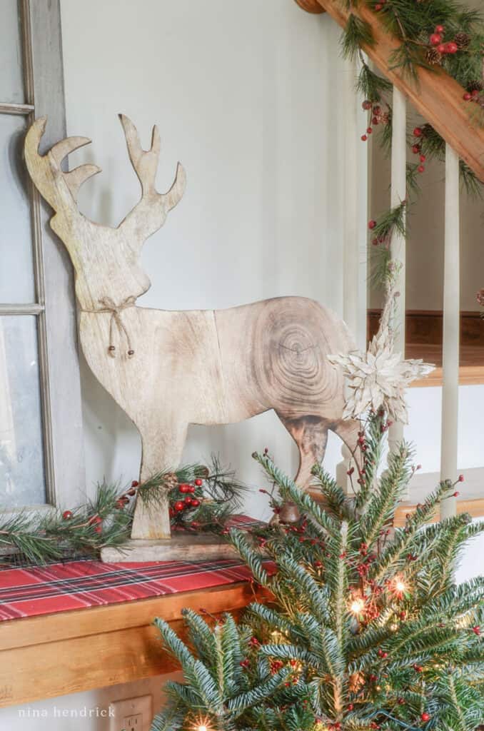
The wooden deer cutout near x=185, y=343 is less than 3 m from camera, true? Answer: yes
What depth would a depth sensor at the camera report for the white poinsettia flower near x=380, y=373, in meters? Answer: 1.64 m
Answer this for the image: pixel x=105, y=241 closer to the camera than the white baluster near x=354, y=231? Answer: yes
